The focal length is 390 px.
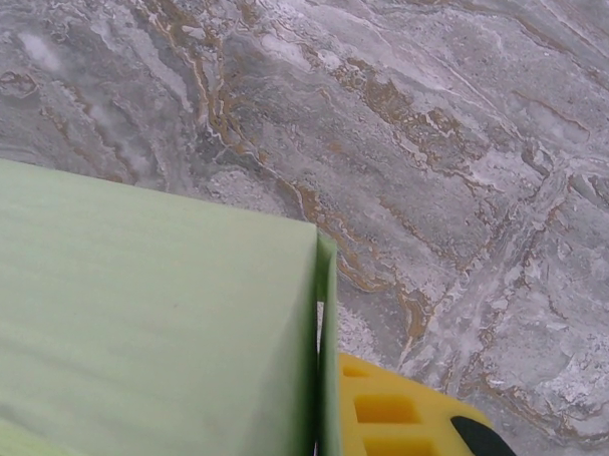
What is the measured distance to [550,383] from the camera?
25.7 cm

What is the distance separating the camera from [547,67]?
300 mm

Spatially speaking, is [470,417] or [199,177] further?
[199,177]

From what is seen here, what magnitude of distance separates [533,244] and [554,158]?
68 millimetres

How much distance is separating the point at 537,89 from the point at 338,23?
0.519 feet

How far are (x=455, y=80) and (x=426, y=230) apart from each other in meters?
0.12

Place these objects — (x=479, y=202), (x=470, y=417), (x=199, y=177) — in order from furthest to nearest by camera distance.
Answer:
(x=479, y=202)
(x=199, y=177)
(x=470, y=417)

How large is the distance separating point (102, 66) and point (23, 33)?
5.3 centimetres

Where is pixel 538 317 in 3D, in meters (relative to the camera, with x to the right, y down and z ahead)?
(0.158, 0.060, 0.264)

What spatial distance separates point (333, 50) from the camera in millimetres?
276

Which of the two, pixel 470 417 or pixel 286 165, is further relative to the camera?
pixel 286 165

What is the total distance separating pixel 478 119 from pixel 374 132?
0.261 ft

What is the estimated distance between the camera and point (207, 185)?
0.809ft

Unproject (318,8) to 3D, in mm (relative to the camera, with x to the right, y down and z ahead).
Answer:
(10, -158, 280)

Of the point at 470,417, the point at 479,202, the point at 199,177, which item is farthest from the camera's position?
the point at 479,202

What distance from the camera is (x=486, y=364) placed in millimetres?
253

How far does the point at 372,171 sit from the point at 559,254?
145 millimetres

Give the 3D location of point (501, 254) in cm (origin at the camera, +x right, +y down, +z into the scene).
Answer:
(13.4, 1.8, 26.8)

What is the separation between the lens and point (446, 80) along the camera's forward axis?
0.28m

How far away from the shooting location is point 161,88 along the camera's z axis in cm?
25.3

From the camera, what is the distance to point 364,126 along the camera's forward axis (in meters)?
0.27

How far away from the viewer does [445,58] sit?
289 mm
